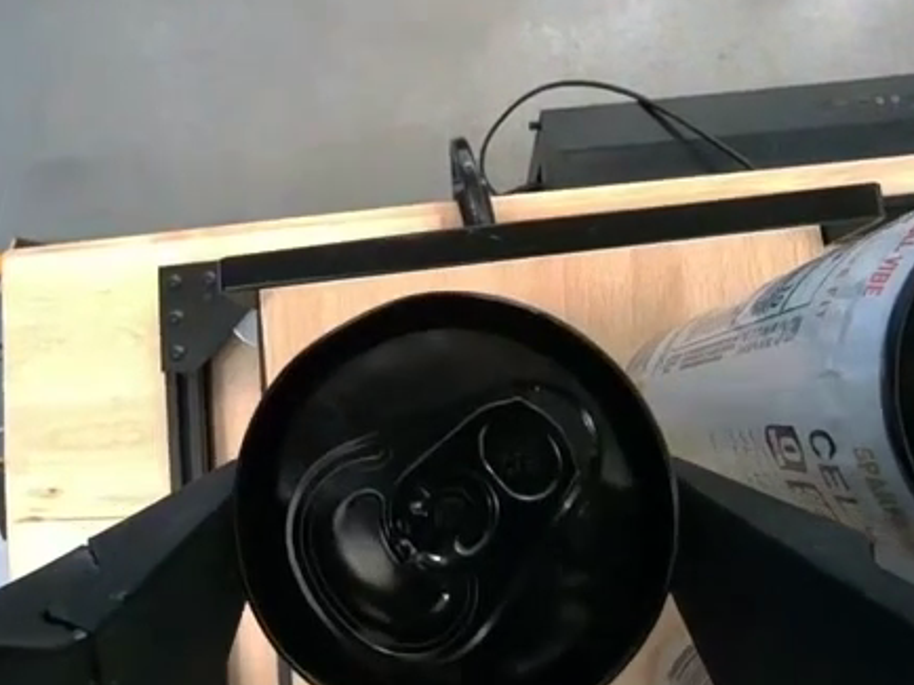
Tell me whether the hand should shift up or down, as the wrist camera sees it, to point at the can at column 853, row 390.
[A] down
[B] up

B

In this wrist-cam shot, is the can at column 853, row 390 on the left or the right side of the fingers?
[A] right
[B] left

A

